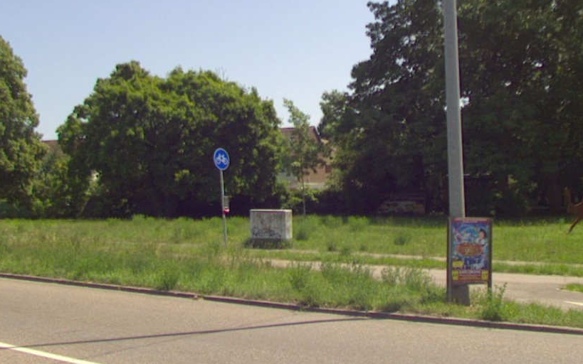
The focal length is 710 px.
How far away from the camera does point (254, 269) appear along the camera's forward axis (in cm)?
1374

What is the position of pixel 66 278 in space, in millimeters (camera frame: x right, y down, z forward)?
(-4371, 1825, 13624)

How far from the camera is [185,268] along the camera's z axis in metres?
14.6

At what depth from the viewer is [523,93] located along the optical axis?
36937 mm

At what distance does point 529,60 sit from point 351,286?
29925 millimetres

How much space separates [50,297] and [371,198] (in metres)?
41.5

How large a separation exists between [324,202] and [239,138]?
1068 centimetres

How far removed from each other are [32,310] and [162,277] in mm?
2285

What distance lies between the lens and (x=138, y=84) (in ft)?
147

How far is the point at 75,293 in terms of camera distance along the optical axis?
484 inches

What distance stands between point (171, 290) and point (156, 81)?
39159mm

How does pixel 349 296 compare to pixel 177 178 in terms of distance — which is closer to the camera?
pixel 349 296

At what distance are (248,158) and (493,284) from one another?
1443 inches

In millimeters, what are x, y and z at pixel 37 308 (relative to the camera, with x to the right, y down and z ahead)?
(-3837, 1861, 10573)

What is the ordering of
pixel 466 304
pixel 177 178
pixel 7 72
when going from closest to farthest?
pixel 466 304, pixel 177 178, pixel 7 72

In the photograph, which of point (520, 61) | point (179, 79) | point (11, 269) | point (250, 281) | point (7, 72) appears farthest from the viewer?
point (7, 72)

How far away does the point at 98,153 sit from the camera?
45793 mm

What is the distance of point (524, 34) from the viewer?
33.2m

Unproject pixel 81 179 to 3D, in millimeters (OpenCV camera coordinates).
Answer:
(-15190, -195, 50839)

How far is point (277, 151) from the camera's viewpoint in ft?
156

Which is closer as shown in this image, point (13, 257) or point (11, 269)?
point (11, 269)

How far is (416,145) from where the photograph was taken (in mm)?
38349
